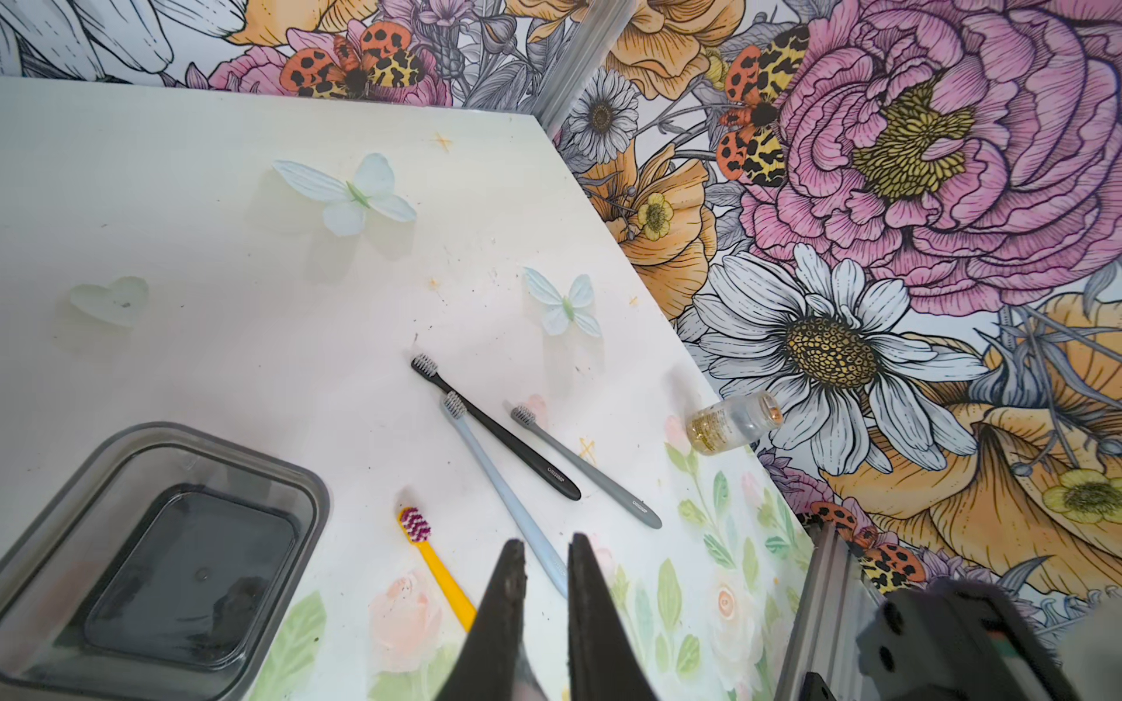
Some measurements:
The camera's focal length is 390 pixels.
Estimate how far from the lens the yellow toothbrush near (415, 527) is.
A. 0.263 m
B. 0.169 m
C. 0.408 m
A. 0.263 m
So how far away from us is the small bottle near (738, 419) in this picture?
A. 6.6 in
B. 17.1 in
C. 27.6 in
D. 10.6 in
B. 17.1 in
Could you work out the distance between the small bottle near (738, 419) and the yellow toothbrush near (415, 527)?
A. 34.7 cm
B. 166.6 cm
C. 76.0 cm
A. 34.7 cm
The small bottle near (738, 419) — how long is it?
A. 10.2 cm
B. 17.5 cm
A. 10.2 cm
